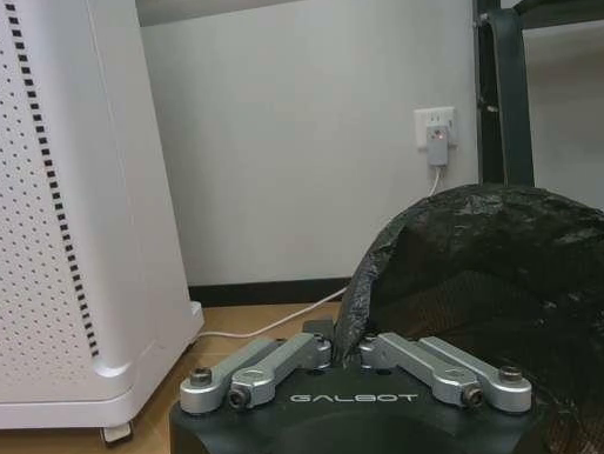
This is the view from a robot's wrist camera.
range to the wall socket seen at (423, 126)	976mm.
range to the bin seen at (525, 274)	253mm.
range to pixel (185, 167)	1100mm.
